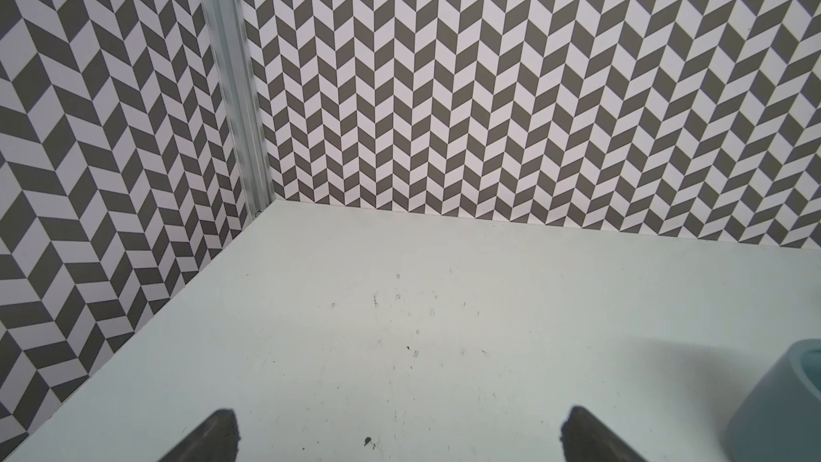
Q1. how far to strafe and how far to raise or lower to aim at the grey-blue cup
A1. Along its own axes, the gripper should go toward the grey-blue cup by 0.218 m right and 0.095 m down.

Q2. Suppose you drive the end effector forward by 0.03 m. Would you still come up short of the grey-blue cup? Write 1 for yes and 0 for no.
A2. 1

